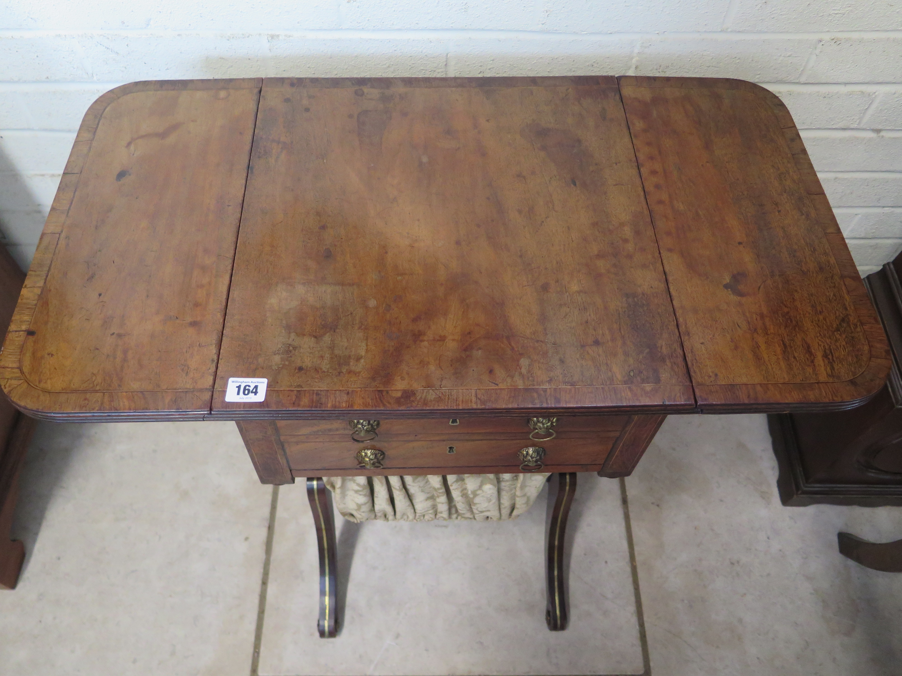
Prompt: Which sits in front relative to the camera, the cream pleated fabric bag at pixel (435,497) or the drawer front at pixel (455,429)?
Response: The drawer front is nearer the lens.

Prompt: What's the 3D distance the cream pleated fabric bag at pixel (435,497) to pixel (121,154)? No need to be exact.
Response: ~0.55 m

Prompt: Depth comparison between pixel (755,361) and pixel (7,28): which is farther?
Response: Probably pixel (7,28).

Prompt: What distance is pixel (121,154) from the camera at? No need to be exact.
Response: It's roughly 0.99 m from the lens.

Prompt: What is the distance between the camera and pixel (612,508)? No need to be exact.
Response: Roughly 1.35 m.

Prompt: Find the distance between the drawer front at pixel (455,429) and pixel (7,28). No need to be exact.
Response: Somewhere around 0.72 m.

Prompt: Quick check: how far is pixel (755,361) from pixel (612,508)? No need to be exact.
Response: Straight line: 0.54 m.

